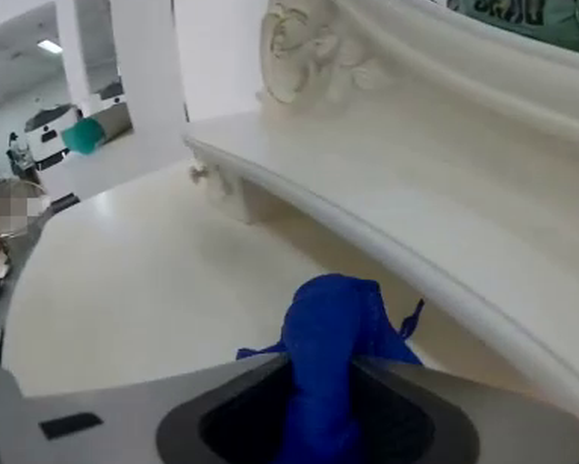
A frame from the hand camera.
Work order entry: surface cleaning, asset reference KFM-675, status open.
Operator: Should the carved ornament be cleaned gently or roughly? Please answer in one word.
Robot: Gently.
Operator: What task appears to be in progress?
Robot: The gripper appears to be holding a blue cloth over the tabletop, possibly to wipe or tidy it.
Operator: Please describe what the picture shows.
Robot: The picture shows a gripper holding a bunched blue cloth in front of a cream-coloured table with a raised shelf and carved decoration, with an indoor workspace in the background.
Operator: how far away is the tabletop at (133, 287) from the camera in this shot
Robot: 0.19 meters
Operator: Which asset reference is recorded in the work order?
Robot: The recorded asset reference is KFM-675.
